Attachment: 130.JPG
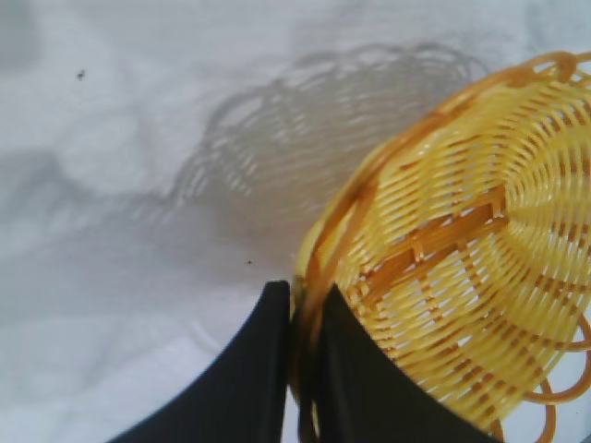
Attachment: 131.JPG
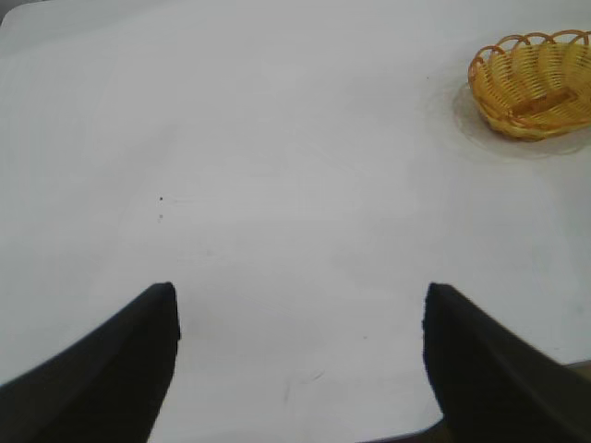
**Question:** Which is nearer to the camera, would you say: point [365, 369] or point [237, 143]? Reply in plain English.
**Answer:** Point [365, 369] is closer.

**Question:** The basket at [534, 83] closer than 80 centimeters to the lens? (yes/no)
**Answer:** yes

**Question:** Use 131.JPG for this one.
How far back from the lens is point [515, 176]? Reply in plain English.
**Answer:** 43.3 centimeters.

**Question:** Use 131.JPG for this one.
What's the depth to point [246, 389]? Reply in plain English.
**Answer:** It's 33.8 centimeters away.

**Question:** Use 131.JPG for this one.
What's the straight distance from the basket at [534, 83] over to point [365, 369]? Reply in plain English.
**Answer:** approx 33.0 centimeters

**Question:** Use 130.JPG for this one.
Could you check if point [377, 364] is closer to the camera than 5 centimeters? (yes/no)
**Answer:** no

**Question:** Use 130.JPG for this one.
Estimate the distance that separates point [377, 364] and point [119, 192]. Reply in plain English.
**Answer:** The distance is about 11.0 centimeters.

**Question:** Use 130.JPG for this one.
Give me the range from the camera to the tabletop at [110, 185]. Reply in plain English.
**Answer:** Its depth is about 15.7 centimeters.

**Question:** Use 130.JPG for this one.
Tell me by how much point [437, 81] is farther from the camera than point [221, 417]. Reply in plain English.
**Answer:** 15.2 centimeters behind.

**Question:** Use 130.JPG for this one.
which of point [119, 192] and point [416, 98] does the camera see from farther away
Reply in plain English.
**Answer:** My answer is point [416, 98].

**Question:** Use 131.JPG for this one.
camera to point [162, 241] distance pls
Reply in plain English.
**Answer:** Point [162, 241] sits about 41.1 centimeters away.

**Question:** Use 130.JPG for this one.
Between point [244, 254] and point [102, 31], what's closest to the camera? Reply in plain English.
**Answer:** It looks like point [102, 31] is nearer.

